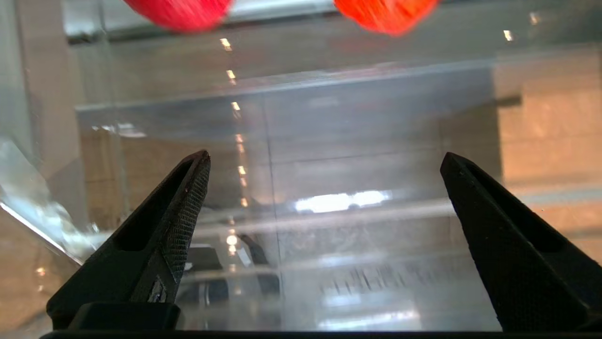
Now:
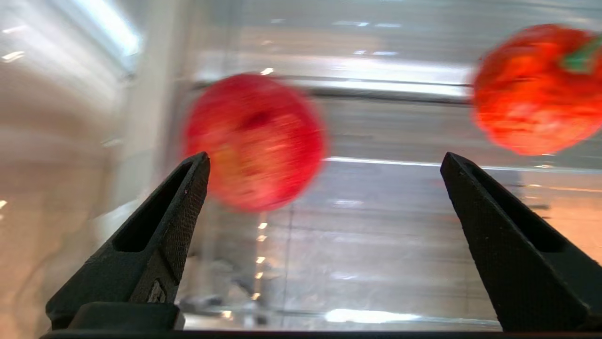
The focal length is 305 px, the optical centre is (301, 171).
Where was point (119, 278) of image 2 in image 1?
on the gripper
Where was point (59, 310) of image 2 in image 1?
on the gripper
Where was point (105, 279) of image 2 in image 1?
on the gripper
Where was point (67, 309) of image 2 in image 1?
on the gripper
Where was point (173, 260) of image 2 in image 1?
on the gripper
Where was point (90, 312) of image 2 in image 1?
on the gripper
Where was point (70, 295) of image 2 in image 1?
on the gripper
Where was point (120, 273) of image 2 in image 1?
on the gripper
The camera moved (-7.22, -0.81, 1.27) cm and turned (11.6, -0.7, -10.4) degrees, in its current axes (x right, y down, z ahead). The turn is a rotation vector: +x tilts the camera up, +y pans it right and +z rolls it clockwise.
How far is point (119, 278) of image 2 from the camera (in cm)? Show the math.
Match in image 1: it moves with the camera, so can't triangulate
Depth ≈ 6.9 cm
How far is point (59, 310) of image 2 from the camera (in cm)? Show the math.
Match in image 1: it moves with the camera, so can't triangulate
Depth ≈ 6.2 cm
